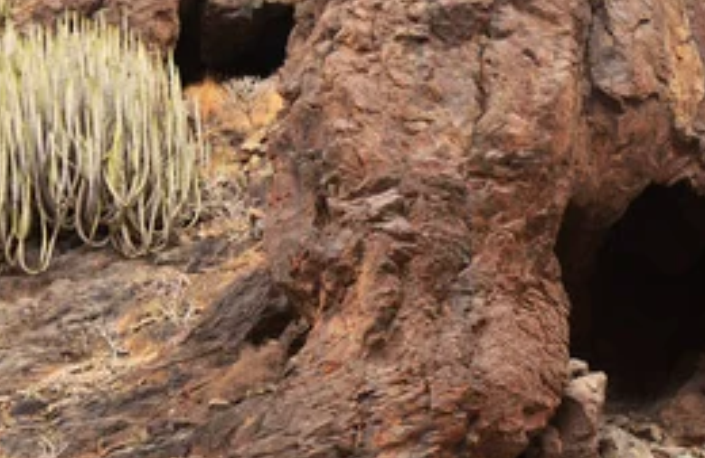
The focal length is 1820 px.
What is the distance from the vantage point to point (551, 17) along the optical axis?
10.8m

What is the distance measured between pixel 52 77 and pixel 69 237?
112cm

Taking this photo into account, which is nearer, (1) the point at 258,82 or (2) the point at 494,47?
(2) the point at 494,47

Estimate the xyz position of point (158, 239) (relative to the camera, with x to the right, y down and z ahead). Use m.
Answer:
(-1.34, 0.08, 12.83)

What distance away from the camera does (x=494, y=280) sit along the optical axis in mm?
9870

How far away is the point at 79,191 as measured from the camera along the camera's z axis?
42.2 ft

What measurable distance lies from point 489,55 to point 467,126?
554 millimetres

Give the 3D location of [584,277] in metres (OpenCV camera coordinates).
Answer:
(1.50, 0.31, 11.68)

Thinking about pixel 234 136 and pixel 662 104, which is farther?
pixel 234 136

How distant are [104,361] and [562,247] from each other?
2937 mm

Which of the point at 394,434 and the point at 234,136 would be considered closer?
the point at 394,434

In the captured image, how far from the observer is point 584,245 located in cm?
1141

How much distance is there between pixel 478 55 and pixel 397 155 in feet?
2.96

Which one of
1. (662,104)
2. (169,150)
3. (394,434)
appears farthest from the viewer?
(169,150)

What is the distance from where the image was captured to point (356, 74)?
10.5 meters

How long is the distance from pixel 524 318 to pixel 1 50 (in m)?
5.42

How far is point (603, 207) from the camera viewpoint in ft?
36.7

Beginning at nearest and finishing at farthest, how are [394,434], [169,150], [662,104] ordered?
1. [394,434]
2. [662,104]
3. [169,150]

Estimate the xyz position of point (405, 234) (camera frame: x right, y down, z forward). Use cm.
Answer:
(28, 3, 981)

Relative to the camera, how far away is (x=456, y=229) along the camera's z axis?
991 centimetres

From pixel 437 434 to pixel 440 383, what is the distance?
277 mm

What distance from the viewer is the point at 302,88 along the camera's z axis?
10.9m

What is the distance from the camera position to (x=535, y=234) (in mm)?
10180
